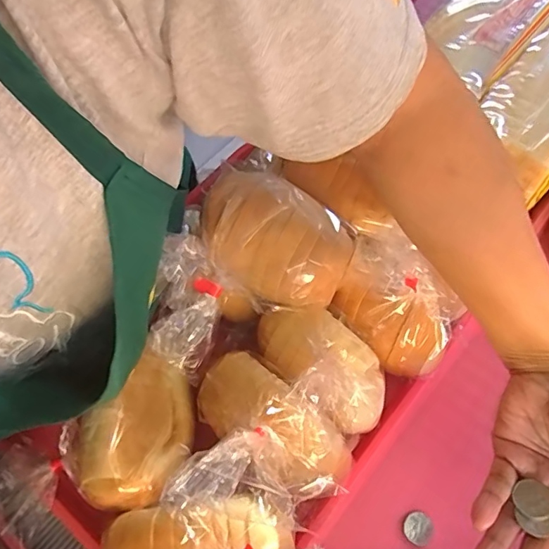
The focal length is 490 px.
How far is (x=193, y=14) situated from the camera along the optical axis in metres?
0.187

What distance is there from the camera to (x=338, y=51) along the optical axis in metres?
0.223

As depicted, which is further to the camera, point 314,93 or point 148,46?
point 314,93

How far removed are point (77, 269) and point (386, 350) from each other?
249 millimetres

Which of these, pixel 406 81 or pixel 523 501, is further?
pixel 523 501

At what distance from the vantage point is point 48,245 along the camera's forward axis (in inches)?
8.99

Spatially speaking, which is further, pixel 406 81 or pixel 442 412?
pixel 442 412

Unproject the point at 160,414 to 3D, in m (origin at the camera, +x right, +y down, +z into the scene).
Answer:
(-0.091, 0.111, 0.390)

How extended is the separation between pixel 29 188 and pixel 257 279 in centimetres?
18.7

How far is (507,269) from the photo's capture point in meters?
0.301

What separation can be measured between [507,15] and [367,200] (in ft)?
0.886

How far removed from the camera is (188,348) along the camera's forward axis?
38.7 cm

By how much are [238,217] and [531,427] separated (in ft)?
0.822

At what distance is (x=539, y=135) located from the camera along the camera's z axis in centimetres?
42.4

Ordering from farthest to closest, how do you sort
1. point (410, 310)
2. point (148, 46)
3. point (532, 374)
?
point (410, 310) → point (532, 374) → point (148, 46)

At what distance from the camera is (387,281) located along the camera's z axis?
385 millimetres

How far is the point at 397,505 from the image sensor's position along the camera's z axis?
1.319ft

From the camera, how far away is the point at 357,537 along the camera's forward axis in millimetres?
391

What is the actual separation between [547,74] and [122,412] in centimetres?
47.8

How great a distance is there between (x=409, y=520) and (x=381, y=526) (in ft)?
0.076

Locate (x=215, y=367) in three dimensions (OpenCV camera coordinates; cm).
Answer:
(-4.7, 7.4, 38.9)

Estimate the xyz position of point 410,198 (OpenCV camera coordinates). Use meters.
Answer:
(0.086, -0.048, 0.311)

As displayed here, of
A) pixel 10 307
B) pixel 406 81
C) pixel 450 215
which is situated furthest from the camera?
pixel 450 215
